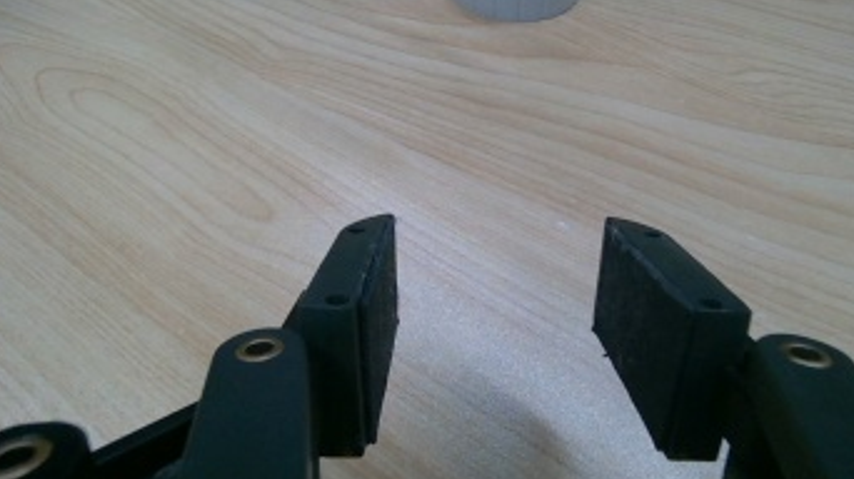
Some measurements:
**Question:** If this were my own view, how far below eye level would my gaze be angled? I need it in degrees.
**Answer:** 53°

